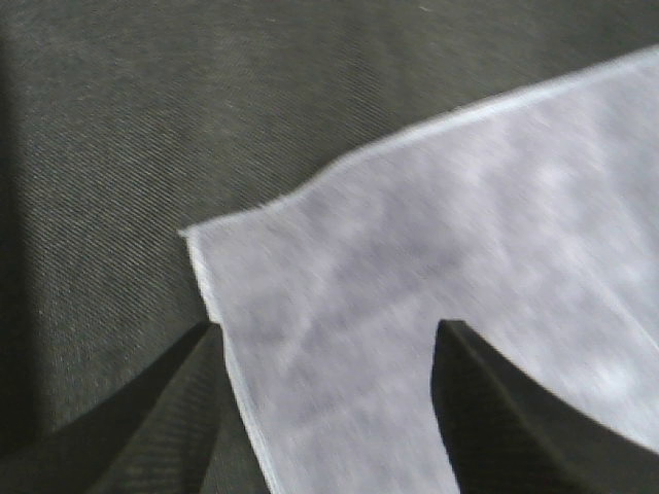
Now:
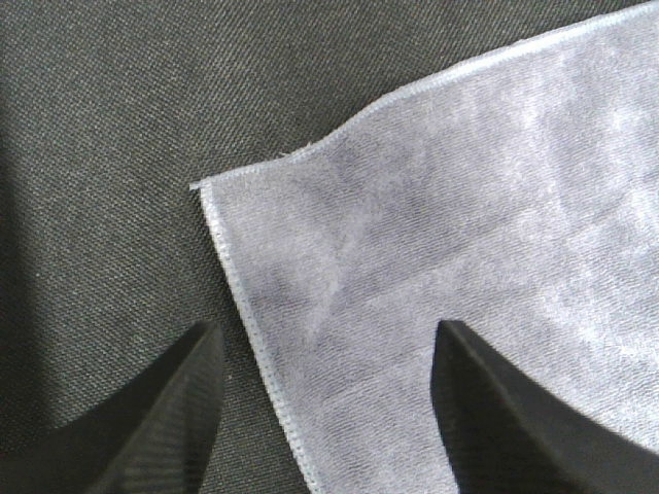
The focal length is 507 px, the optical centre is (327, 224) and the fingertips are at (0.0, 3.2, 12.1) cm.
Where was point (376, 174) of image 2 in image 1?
[342, 223]
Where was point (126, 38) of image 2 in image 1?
[128, 108]
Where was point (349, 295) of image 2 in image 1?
[318, 331]
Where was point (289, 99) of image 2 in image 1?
[268, 158]
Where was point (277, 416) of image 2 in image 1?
[252, 446]
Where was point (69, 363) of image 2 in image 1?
[64, 395]
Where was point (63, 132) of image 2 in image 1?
[71, 187]
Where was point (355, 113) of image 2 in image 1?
[324, 171]
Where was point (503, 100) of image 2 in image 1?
[450, 161]
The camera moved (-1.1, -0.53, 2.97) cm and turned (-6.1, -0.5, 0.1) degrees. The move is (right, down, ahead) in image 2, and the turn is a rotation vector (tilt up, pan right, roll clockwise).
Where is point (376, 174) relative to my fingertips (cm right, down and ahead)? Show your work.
Match in image 1: (342, 223)
Lens distortion: small
Without the rotation = (342, 223) rotated by (6.1, 0.5, -0.1) degrees = (346, 169)
Parallax in x = 346 − 376 = -30 px
Pixels from centre = 346 − 327 = 19 px
Depth = (focal length × move right − pixels from centre × move ahead) / parallax = (507 × (-1.1) − 19 × 2.97) / (-30) = (-557.7 − 56.43) / (-30) = -614.13 / (-30) = 20.5 cm
Right of the camera = (x − centre x) × depth / focal length = (376 − 327) × 20.5 / 507 = 2.0 cm
Down from the camera = (y − centre y) × depth / focal length = (174 − 224) × 20.5 / 507 = -2.0 cm
Offset = (right, down, depth) − fingertips = (2.0, -2.0, 20.5) − (0.0, 3.2, 12.1) = (2.0, -5.2, 8.4) cm
Between the fingers? no
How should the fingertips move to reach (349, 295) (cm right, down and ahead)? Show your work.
Match in image 1: (318, 331)
Lens distortion: small
Without the rotation = (318, 331) rotated by (6.1, 0.5, -0.1) degrees = (323, 276)
Parallax in x = 323 − 349 = -26 px
Pixels from centre = 323 − 327 = -4 px
Depth = (focal length × move right − pixels from centre × move ahead) / parallax = (507 × (-1.1) − (-4) × 2.97) / (-26) = (-557.7 − (-11.88)) / (-26) = -545.82 / (-26) = 21.0 cm
Right of the camera = (x − centre x) × depth / focal length = (349 − 327) × 21.0 / 507 = 0.9 cm
Down from the camera = (y − centre y) × depth / focal length = (295 − 224) × 21.0 / 507 = 2.9 cm
Offset = (right, down, depth) − fingertips = (0.9, 2.9, 21.0) − (0.0, 3.2, 12.1) = (0.9, -0.3, 8.9) cm
Between the fingers? no
